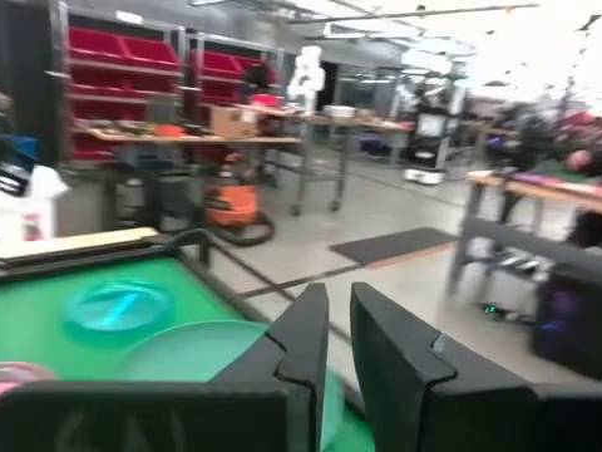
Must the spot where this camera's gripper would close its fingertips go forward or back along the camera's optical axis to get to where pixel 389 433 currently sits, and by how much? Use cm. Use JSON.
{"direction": "back", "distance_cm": 3.4}

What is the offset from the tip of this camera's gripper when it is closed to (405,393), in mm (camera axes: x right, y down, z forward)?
(8, 8, -43)

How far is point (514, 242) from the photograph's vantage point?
92.78 inches

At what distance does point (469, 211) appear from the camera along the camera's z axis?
262.2 cm

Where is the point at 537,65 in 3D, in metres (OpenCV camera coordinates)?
(2.770, -1.875, 4.766)

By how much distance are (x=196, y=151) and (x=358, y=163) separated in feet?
11.515

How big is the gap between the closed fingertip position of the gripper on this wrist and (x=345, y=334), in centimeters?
210.7

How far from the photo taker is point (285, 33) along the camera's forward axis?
567.1cm

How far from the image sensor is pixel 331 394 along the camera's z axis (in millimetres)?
432

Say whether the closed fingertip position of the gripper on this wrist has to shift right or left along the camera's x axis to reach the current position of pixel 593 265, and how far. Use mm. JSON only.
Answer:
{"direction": "right", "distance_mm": 1448}

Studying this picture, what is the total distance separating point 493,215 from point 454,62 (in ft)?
11.507

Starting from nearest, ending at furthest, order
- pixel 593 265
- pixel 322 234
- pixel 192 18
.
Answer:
pixel 593 265 < pixel 322 234 < pixel 192 18

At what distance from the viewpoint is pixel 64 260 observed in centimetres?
70.0

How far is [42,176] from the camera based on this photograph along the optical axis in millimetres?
2168

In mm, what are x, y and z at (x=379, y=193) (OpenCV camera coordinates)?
(1009, -412, 5259)

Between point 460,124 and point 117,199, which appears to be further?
point 460,124

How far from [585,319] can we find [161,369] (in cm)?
216.9

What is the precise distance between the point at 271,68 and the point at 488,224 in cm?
369.4

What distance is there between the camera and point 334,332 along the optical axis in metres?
2.149

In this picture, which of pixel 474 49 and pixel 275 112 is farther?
pixel 474 49

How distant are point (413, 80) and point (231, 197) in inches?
148.23

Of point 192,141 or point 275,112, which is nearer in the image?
point 192,141

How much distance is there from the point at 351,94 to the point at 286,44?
1161 millimetres

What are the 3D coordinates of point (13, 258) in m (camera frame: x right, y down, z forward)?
(-0.493, 0.055, 0.683)

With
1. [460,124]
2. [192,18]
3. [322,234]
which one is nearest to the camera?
[322,234]

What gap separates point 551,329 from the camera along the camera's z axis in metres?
2.096

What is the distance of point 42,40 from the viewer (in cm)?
345.2
